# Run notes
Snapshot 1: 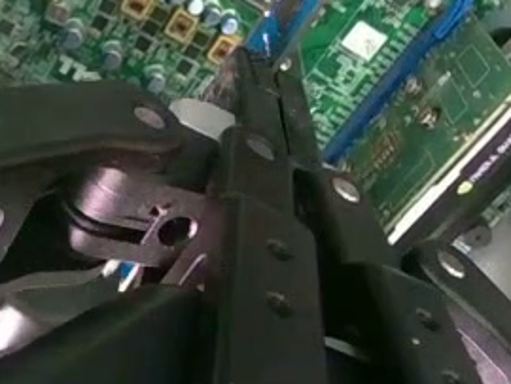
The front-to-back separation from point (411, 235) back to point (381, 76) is 4 cm.
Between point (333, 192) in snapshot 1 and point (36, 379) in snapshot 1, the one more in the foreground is point (36, 379) in snapshot 1.
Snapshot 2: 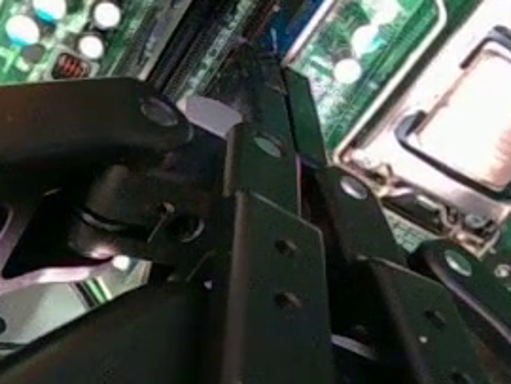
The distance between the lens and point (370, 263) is 11 cm.
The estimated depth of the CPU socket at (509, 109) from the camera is 18 cm.
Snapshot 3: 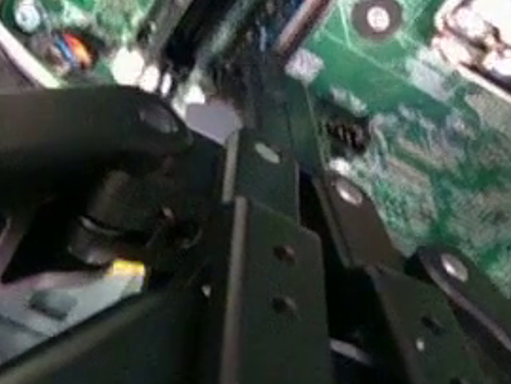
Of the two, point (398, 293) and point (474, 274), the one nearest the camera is point (398, 293).
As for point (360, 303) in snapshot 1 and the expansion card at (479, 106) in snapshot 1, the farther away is the expansion card at (479, 106) in snapshot 1.
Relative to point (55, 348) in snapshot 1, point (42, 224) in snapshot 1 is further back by 4 cm.
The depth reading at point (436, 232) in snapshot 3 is 22 cm.
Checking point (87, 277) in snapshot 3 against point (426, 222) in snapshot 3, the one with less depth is point (87, 277) in snapshot 3.
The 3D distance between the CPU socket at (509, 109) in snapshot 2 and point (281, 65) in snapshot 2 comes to 6 cm.
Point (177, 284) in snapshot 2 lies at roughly 9 cm from the camera.
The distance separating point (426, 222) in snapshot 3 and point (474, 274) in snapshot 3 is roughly 9 cm.
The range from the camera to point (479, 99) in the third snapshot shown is 19 cm.
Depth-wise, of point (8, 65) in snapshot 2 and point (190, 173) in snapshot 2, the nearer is point (190, 173) in snapshot 2.
